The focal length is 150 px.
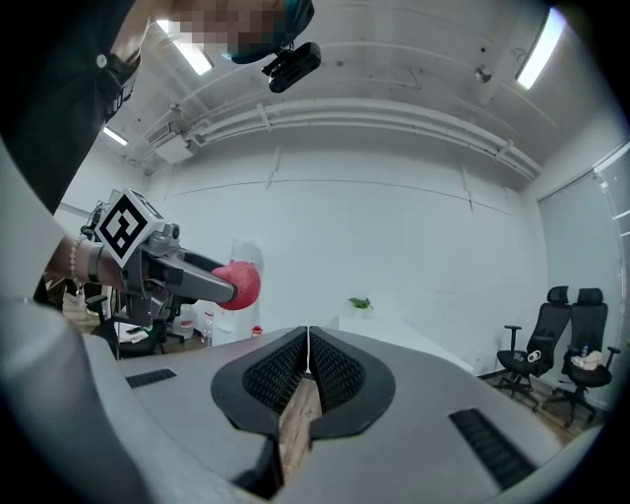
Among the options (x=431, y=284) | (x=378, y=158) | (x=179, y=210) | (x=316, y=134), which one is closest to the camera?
(x=431, y=284)

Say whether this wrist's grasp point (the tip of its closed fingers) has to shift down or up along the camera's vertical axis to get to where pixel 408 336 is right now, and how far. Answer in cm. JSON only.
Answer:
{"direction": "down", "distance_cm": 52.5}

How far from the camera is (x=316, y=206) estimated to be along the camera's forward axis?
150.3 centimetres

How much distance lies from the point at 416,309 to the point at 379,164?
1556mm

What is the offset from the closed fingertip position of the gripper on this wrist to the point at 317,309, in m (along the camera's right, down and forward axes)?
(0.039, 0.497, 1.245)

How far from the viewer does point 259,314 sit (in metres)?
1.456

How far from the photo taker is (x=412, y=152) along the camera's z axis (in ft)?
4.614

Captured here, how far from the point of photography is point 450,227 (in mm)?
1196

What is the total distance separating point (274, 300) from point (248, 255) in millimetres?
523

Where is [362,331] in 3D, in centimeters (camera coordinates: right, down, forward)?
(33.0, 54.1, 91.2)

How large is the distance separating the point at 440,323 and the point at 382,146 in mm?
2045

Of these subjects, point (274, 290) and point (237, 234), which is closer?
point (274, 290)

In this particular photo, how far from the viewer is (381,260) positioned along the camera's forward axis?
1307 millimetres

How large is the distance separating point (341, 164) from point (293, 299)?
1550mm

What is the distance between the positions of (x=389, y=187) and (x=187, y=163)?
12.169ft

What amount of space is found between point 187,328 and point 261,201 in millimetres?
1894

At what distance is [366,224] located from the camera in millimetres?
1377

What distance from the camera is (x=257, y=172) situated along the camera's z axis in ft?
5.734

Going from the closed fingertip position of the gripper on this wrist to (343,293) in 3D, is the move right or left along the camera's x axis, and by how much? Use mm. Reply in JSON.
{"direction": "right", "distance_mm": 274}

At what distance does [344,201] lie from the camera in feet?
4.768

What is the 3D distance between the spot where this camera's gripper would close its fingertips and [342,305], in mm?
1315

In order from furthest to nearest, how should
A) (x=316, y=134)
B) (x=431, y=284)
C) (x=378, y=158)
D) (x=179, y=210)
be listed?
(x=179, y=210), (x=316, y=134), (x=378, y=158), (x=431, y=284)

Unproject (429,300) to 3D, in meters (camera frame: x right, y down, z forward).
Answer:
(1.082, 0.461, 1.150)

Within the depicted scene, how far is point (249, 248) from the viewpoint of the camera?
138.5cm

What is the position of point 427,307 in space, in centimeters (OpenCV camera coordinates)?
(106.3, 52.6, 114.5)

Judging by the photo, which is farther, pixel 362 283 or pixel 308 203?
pixel 308 203
